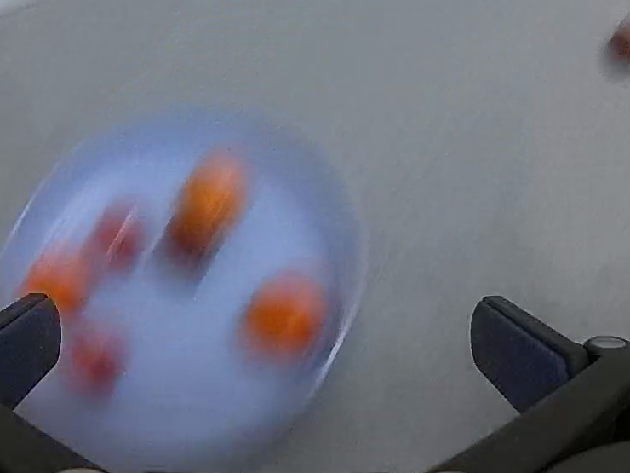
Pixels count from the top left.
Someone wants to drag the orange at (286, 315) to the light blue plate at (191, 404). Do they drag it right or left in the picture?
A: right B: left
B
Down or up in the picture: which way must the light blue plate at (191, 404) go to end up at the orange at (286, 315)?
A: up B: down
A
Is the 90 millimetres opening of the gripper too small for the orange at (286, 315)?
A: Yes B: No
B
